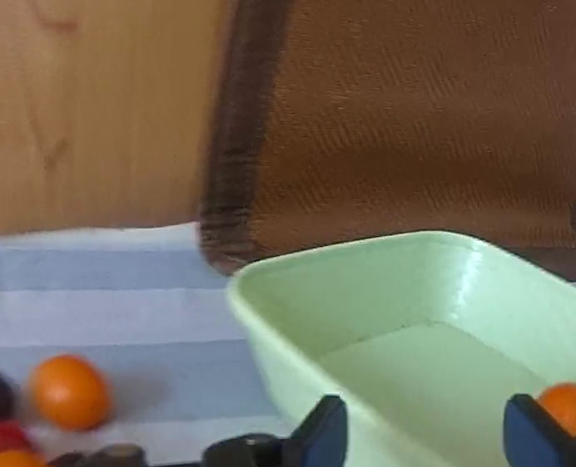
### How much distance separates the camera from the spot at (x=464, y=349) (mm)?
Close to 329 millimeters.

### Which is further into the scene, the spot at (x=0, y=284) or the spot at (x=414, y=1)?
The spot at (x=414, y=1) sits farther back.

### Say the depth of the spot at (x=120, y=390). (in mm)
That's 266 millimeters.

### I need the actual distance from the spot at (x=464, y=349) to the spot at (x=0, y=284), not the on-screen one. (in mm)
About 273 millimeters.

